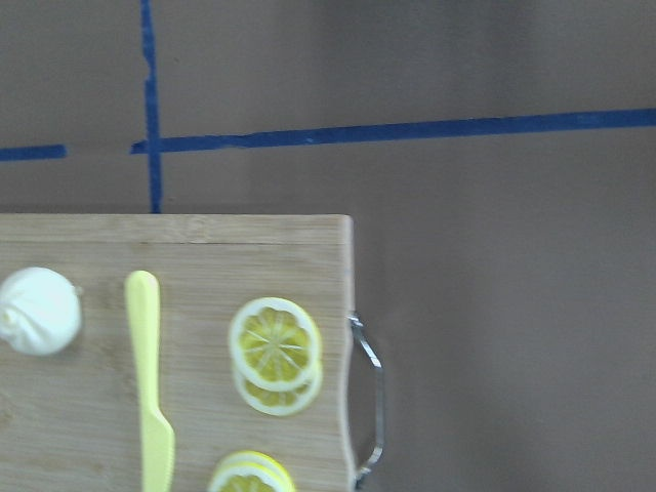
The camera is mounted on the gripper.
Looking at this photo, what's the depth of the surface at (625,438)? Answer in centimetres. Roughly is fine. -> 28 centimetres
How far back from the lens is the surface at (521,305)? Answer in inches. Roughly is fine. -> 11 inches
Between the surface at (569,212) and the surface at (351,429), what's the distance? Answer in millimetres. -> 192 millimetres
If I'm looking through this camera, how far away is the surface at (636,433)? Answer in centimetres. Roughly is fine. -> 28 centimetres
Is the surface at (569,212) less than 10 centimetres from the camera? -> No
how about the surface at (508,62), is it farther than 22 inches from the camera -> No
